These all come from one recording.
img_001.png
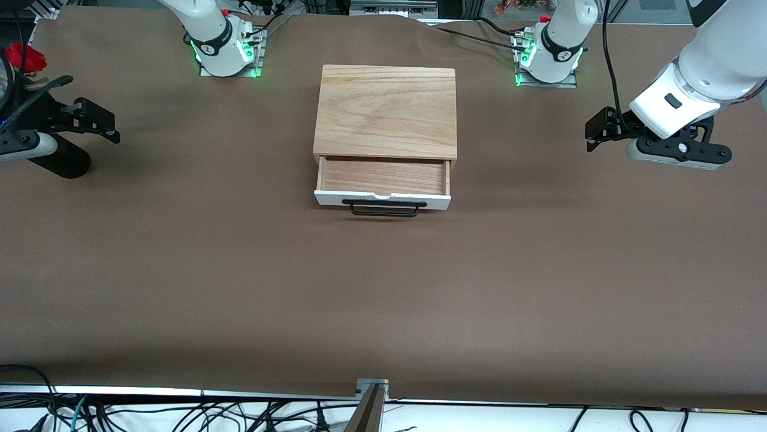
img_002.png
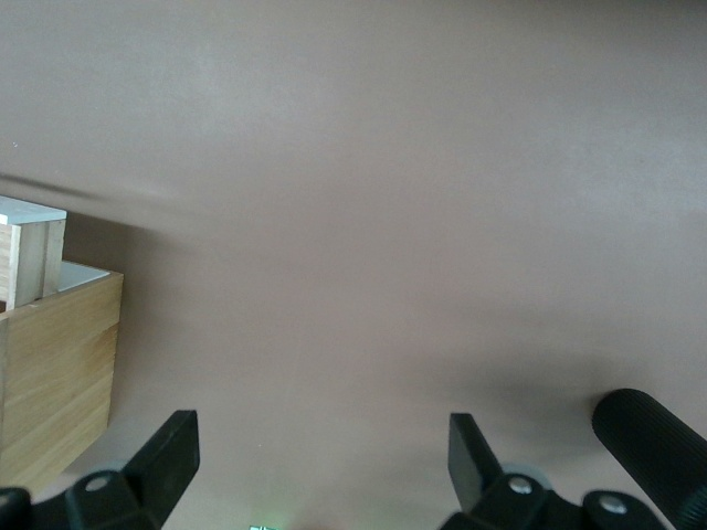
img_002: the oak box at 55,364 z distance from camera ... 49.6 cm
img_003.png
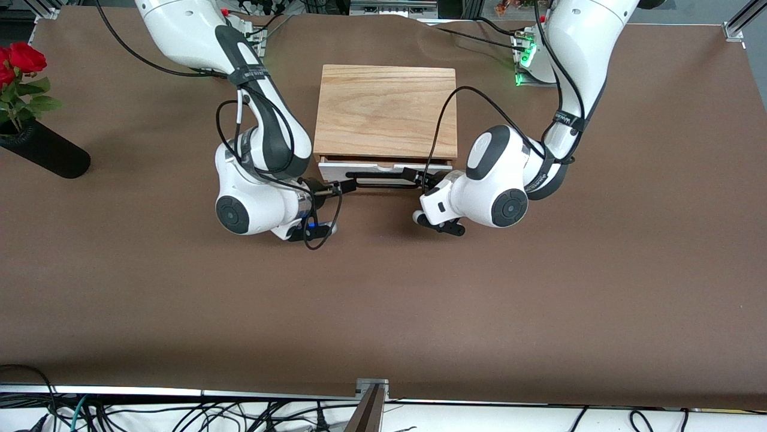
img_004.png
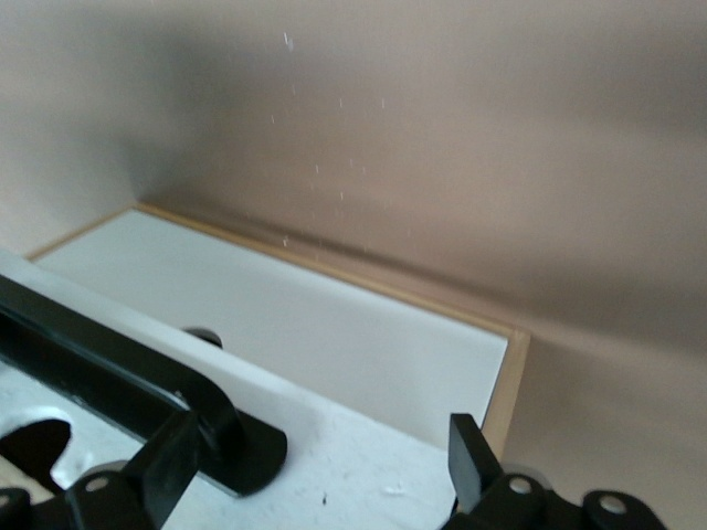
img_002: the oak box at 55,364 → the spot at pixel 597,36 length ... 75.4 cm
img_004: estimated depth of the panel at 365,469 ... 20.4 cm
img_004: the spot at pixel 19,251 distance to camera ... 55.8 cm
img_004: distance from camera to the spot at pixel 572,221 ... 20.9 cm
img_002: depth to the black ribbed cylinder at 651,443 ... 49.4 cm
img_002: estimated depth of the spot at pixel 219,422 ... 64.2 cm
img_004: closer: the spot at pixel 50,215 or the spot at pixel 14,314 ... The spot at pixel 14,314
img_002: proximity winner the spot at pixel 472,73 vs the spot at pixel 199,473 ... The spot at pixel 472,73
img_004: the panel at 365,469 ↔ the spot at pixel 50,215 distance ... 45.2 cm
